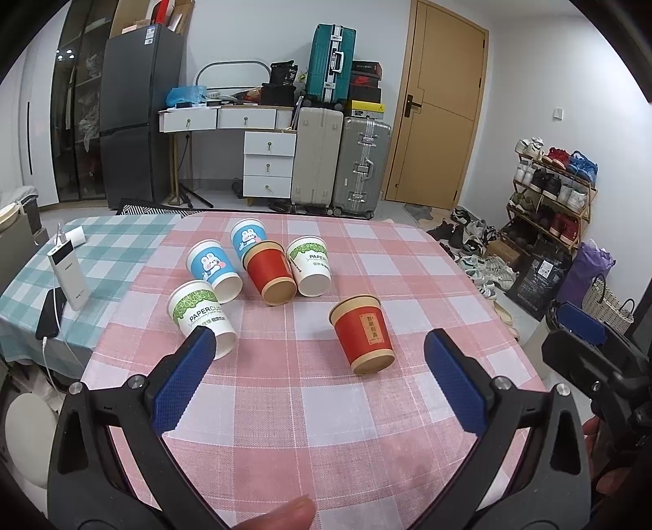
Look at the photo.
| estimated width of the red cup seen at (356, 319) (centimeters) | 5.8 |
| point-to-point distance the silver suitcase seen at (365, 137)–the green-print white cup seen at (306, 252) (centimeters) | 147.5 |
| the red cup seen at (356, 319) camera depth (centimeters) | 29.2 |
